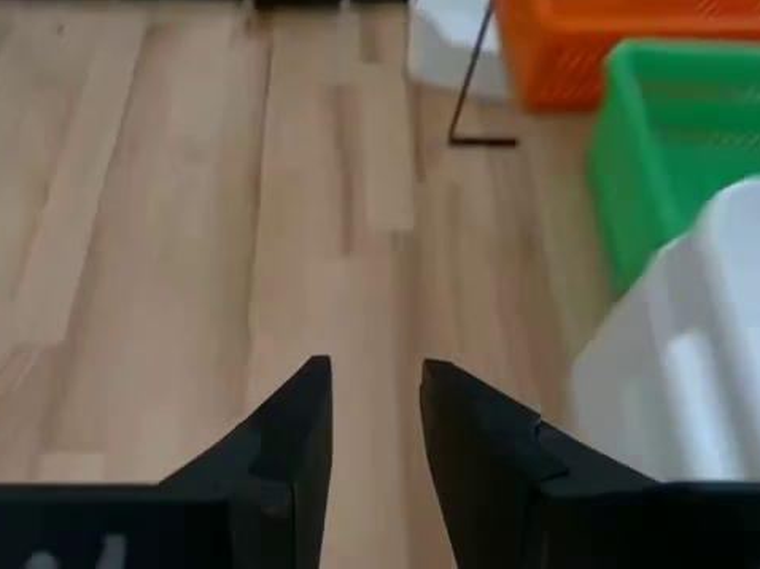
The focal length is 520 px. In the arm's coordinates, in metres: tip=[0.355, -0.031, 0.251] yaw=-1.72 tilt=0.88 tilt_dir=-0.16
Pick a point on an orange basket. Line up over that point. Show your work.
Orange basket: at (562, 30)
Where the gripper would land: (346, 515)
Offset right in the picture: about 0.098 m
Offset up in the picture: about 0.191 m
Picture right, in the arm's axes = (cos(yaw), sin(yaw)) = (cos(-1.72), sin(-1.72)) = (-0.149, -0.989)
Picture up, in the arm's axes = (-sin(yaw), cos(yaw)) = (0.989, -0.149)
Move = offset right * picture right + offset up * picture up = 0.098 * (-0.149, -0.989) + 0.191 * (0.989, -0.149) = (0.174, -0.125) m
Goal = tip + move = (0.355, -0.031) + (0.174, -0.125) = (0.529, -0.156) m
Distance to move = sqrt(0.174^2 + (-0.125)^2) = 0.214 m
Lined up before the move (within 0.02 m)? 0.214 >= 0.02, so no
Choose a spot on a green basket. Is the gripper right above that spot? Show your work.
Green basket: at (724, 113)
Where the gripper would land: (346, 515)
Offset right in the picture: about 0.191 m
Offset up in the picture: about 0.171 m
Picture right, in the arm's axes = (cos(yaw), sin(yaw)) = (cos(-1.72), sin(-1.72)) = (-0.149, -0.989)
Picture up, in the arm's axes = (-sin(yaw), cos(yaw)) = (0.989, -0.149)
Move = offset right * picture right + offset up * picture up = 0.191 * (-0.149, -0.989) + 0.171 * (0.989, -0.149) = (0.141, -0.214) m
Goal = tip + move = (0.355, -0.031) + (0.141, -0.214) = (0.496, -0.245) m
Distance to move = sqrt(0.141^2 + (-0.214)^2) = 0.256 m
Lined up (within 0.02 m)? 0.256 >= 0.02, so no
